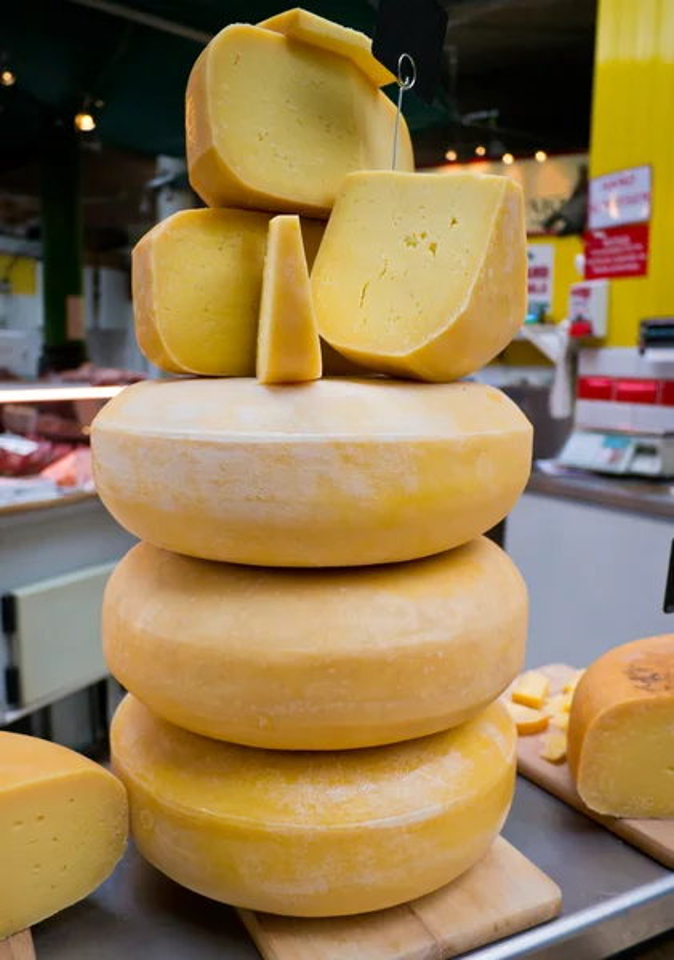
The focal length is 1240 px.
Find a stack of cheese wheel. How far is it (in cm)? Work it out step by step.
Position in the image: (317, 498)
Edge pixels: (311, 914), (317, 18)
Size in the image = √((317 - 311)² + (914 - 18)²) = 896 px
Physical size ≈ 74.2 cm
Depth = focal length · physical size / size in the image = 1240 · 74.2 / 896 = 102.7 cm
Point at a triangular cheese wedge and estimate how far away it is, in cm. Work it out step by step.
Position in the image: (287, 309)
Edge pixels: (284, 216), (288, 383)
Size in the image = √((288 - 284)² + (383 - 216)²) = 167 px
Physical size ≈ 13.1 cm
Depth = focal length · physical size / size in the image = 1240 · 13.1 / 167 = 97.3 cm
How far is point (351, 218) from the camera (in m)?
1.092
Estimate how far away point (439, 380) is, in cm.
107.2
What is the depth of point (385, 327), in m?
1.052
